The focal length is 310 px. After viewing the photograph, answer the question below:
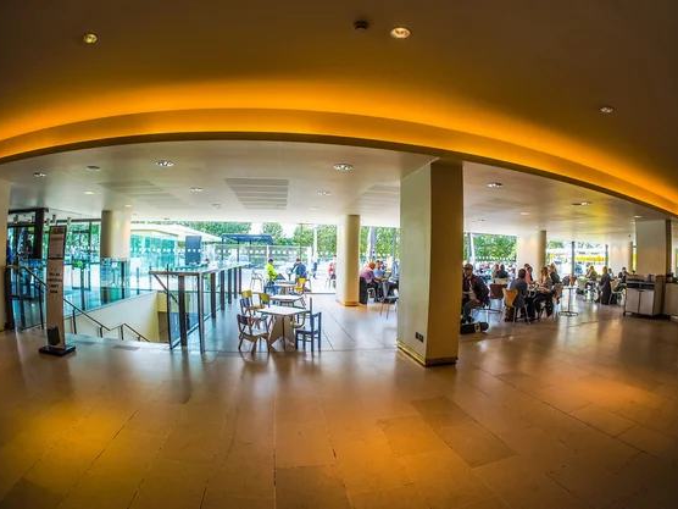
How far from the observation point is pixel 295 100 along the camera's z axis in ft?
11.2

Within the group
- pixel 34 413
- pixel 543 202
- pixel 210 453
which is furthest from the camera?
pixel 543 202

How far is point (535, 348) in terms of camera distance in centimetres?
555

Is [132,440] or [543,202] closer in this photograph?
[132,440]

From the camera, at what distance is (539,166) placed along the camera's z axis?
15.2 ft

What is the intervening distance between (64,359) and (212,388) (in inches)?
99.9

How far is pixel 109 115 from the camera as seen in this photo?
12.3ft

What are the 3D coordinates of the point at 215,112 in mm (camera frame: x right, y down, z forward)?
(-1428, -1624, 3568)

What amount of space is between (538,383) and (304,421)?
3011 millimetres

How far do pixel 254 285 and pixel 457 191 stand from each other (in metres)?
10.9

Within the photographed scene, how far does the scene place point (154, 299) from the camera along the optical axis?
9.99m

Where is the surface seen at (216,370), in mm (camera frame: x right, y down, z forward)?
(-1611, 1517, 4064)

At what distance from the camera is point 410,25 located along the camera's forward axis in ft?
7.21

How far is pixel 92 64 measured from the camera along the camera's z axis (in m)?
2.68

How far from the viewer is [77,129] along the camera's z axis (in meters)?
3.90

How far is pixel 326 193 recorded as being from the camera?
6304mm

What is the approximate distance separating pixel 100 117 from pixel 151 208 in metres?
5.69

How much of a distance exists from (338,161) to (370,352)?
296cm

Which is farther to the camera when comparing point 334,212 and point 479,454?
point 334,212

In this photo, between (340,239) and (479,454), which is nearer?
(479,454)

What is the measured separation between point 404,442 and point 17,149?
6.30m

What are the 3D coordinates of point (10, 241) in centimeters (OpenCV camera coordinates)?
(-1220, -49, 1129)

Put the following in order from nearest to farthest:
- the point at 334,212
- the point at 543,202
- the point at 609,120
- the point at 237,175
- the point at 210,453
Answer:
the point at 210,453
the point at 609,120
the point at 237,175
the point at 543,202
the point at 334,212
